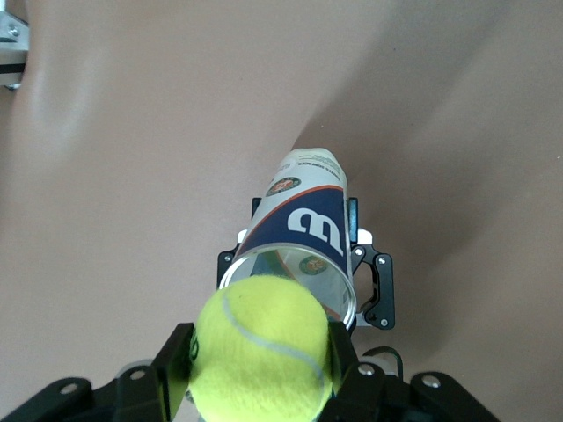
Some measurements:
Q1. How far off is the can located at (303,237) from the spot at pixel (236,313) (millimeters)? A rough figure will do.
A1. 55mm

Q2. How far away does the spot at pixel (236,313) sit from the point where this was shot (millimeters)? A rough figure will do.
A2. 134mm

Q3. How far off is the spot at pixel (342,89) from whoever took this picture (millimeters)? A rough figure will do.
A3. 329mm

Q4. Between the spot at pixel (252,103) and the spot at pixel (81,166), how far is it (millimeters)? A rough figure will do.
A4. 233mm

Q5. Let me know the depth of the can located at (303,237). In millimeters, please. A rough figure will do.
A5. 172mm

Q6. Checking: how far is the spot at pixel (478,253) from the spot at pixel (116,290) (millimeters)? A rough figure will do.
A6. 481mm

